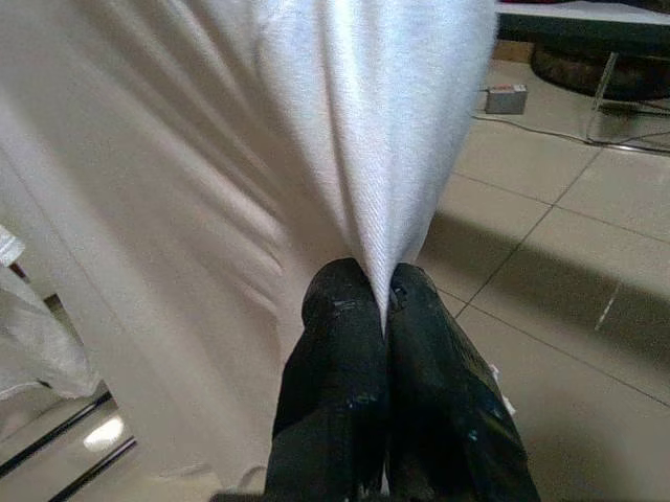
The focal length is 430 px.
### What distance separates point 601,373 from the camera?
[A] 40.8 centimeters
[B] 85.9 centimeters
[C] 9.2 centimeters
[D] 19.4 centimeters
B

### what is distance between point 603,371 and point 380,365
[A] 52.9 centimeters
[B] 340.1 centimeters
[C] 182.8 centimeters
[D] 98.3 centimeters
D

### Please report the distance between the lens and point 380,365.
[A] 12.8 centimeters
[B] 6.2 centimeters
B

### Which has the larger distance to the camera, point 416,378 or point 291,246?
[A] point 291,246
[B] point 416,378
A

### Less than 50 centimeters from the camera: is that where point 603,371 is?
[A] No
[B] Yes
A

### Distance of point 208,154 from the lens?
[A] 20.2 centimeters
[B] 12.3 centimeters
B

### I'd like the distance from the camera to point 330,347.
[A] 3.9 centimeters
[B] 6.2 centimeters
B

